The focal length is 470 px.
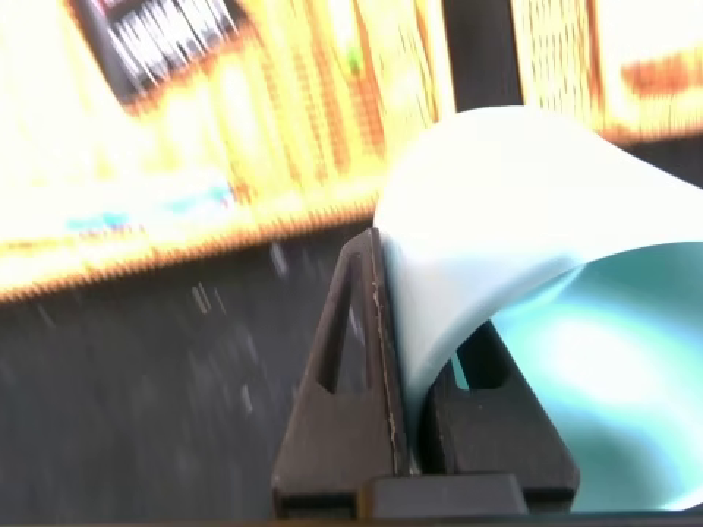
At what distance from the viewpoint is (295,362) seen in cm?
26.9

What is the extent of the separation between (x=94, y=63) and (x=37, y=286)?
4.31 inches

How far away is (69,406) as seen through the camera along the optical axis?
23.4 cm

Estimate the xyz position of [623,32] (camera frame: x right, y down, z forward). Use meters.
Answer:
(0.181, -0.154, 0.312)

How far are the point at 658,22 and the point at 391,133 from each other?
0.739 feet

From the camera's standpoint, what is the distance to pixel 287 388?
26.8 cm

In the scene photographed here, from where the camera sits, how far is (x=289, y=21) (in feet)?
0.818

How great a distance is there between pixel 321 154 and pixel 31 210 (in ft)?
0.466

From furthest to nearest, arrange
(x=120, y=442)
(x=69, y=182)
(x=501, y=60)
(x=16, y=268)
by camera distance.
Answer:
1. (x=501, y=60)
2. (x=120, y=442)
3. (x=69, y=182)
4. (x=16, y=268)

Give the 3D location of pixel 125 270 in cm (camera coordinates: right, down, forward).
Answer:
(-11.4, 0.3, 23.8)

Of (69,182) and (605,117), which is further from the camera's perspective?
(605,117)

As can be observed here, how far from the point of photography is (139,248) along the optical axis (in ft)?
0.595

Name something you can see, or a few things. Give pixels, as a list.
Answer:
- mug (552, 220)

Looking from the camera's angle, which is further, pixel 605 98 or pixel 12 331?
pixel 605 98

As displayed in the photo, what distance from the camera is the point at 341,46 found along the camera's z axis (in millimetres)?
254

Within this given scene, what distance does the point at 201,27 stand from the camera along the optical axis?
235 mm

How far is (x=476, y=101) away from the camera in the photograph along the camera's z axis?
0.961 ft

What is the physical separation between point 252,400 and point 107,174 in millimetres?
139
